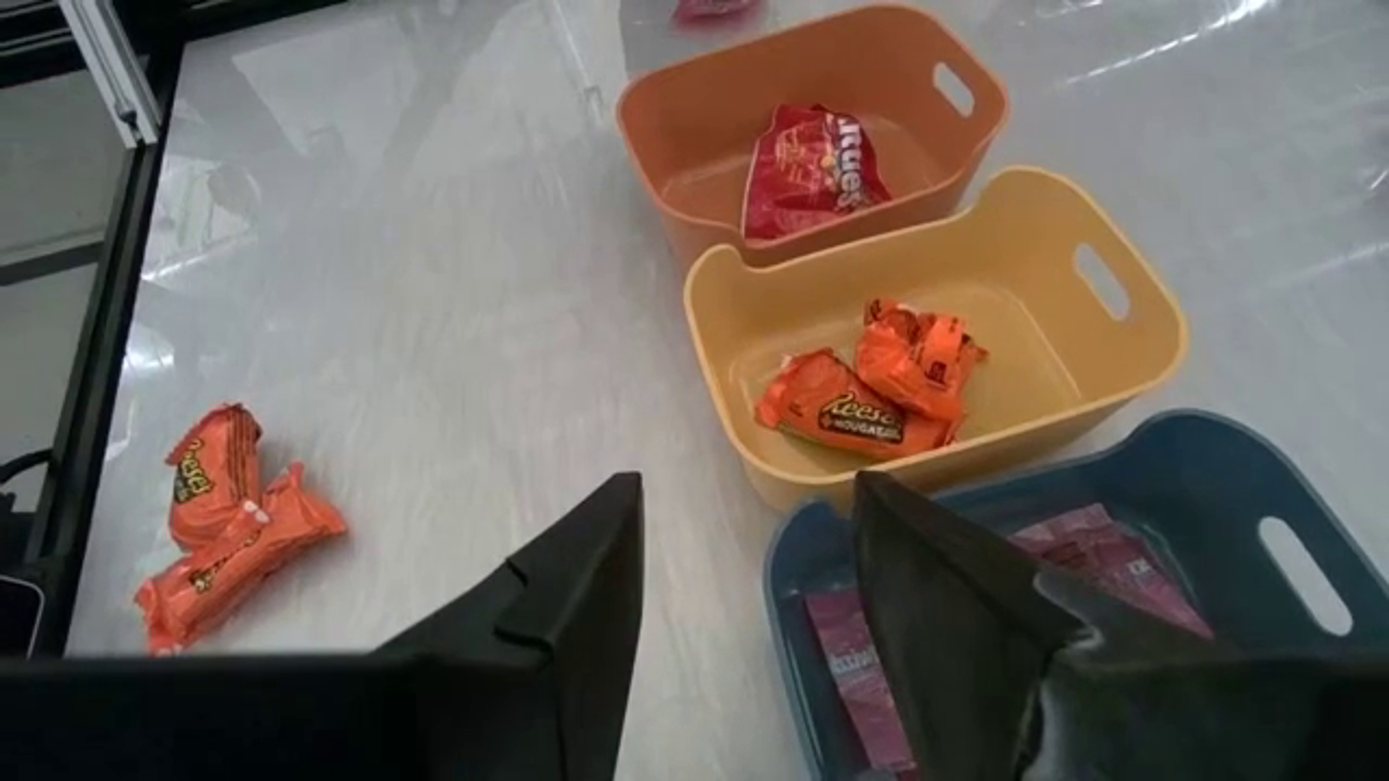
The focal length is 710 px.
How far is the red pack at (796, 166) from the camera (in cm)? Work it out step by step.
Real size ≈ 6.0 cm
Edge pixels: (748, 184), (871, 141)
Apparent size = √((871 − 748)² + (184 − 141)²) = 130 px
Distance = focal length × real size ÷ apparent size = 710 × 6.0 ÷ 130 = 32.8 cm
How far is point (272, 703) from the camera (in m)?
0.04
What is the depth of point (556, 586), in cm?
6.8
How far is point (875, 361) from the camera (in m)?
0.25
